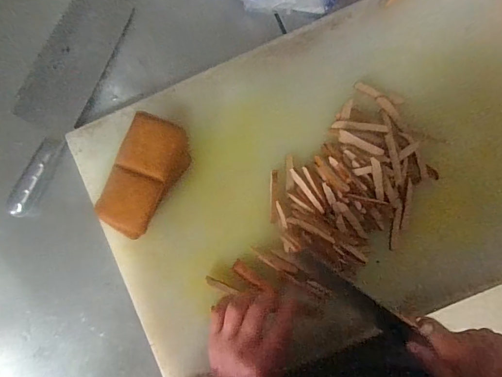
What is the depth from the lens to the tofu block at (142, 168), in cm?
39.6
